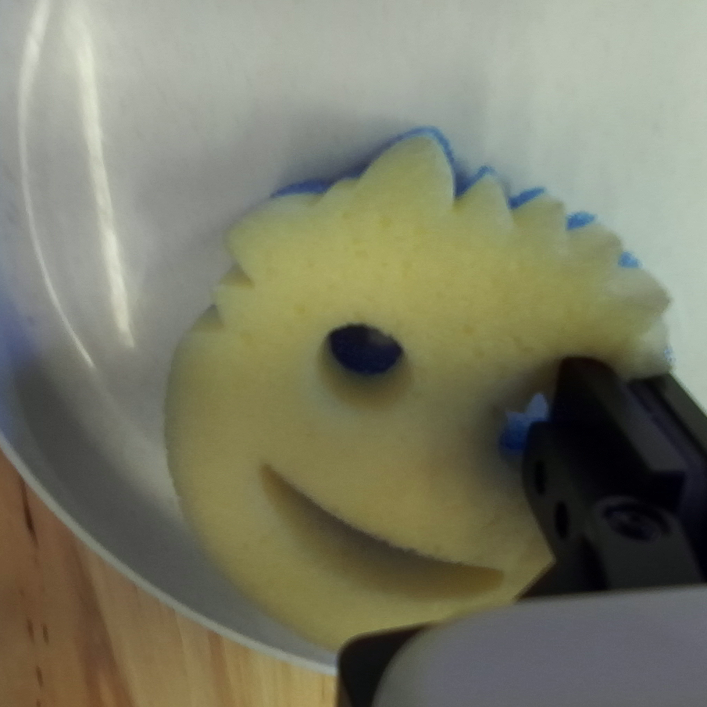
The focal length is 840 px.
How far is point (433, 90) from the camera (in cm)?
17.1
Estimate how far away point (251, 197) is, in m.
0.182
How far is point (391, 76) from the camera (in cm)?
17.0
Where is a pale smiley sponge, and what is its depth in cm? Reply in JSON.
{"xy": [346, 476], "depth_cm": 16.6}
